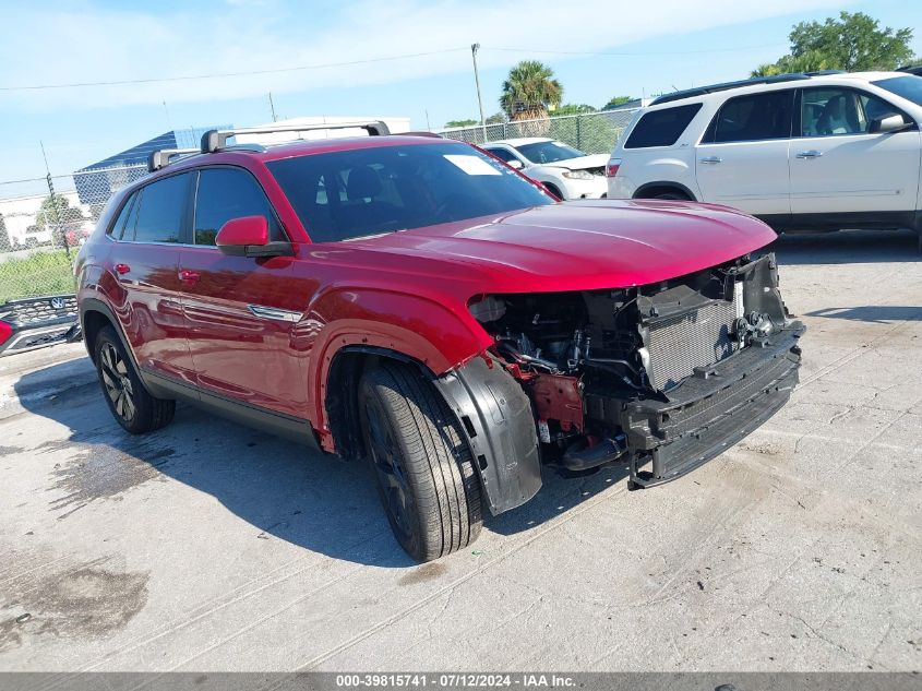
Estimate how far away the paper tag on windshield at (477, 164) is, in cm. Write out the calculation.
Edge pixels: (444, 157), (497, 161)
Physical size ≈ 32.0 cm
Size in pixels = sqrt((497 - 444)^2 + (161 - 157)^2) = 53 px
Focal length ≈ 800 px
Depth = focal length * physical size / size in pixels = 800 * 32.0 / 53 = 483.0 cm
